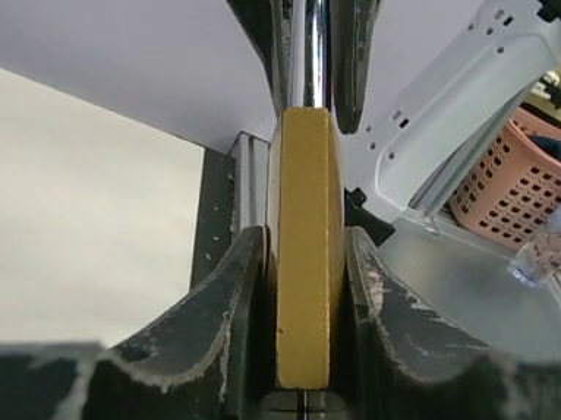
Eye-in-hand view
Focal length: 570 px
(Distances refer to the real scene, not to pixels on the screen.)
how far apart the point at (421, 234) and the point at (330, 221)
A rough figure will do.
71 cm
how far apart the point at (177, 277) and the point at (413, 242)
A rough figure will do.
37 cm
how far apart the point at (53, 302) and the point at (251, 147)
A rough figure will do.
38 cm
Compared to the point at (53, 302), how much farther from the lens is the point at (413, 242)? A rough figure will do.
33 cm
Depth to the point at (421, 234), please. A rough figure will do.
79 cm
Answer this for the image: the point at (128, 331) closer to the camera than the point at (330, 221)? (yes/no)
no
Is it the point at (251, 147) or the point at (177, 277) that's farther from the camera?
the point at (251, 147)
